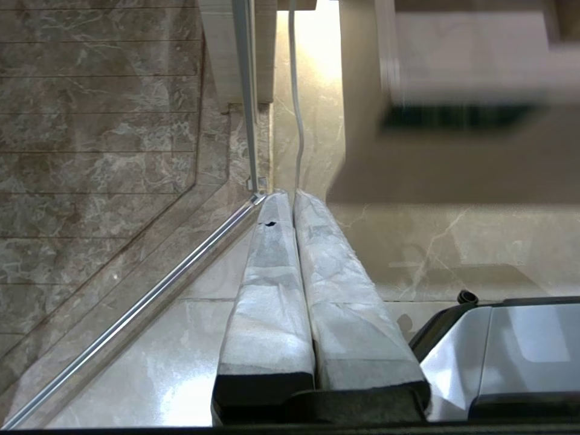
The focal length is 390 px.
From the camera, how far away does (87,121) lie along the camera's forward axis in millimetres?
706

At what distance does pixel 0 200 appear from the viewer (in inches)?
25.60

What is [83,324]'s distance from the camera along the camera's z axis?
600mm

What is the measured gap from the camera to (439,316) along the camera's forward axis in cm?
47.2

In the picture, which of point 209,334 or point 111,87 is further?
point 111,87

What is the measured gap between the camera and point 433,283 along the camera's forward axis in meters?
0.691

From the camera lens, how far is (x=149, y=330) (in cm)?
62.7

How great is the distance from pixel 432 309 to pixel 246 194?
14.43 inches

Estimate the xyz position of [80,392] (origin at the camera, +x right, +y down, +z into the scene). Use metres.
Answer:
(-0.333, 0.277, 0.588)

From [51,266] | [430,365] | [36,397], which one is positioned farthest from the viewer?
[51,266]

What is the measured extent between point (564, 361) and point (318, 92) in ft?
1.860

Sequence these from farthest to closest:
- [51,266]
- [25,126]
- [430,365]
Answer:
[25,126] → [51,266] → [430,365]

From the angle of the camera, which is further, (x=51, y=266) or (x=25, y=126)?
(x=25, y=126)

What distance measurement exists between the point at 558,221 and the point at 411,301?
304 mm

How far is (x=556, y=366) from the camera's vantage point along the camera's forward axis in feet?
1.415

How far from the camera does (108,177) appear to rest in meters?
0.679

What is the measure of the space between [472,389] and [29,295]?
2.134 ft

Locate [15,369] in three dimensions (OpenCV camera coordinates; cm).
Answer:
(-44.0, 24.3, 58.4)

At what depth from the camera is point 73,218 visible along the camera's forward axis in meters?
0.651

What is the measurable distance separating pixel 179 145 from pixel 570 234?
71.0 centimetres

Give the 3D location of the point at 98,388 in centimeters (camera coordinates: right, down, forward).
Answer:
(-30.7, 27.2, 59.4)

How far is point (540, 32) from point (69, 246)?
29.29 inches
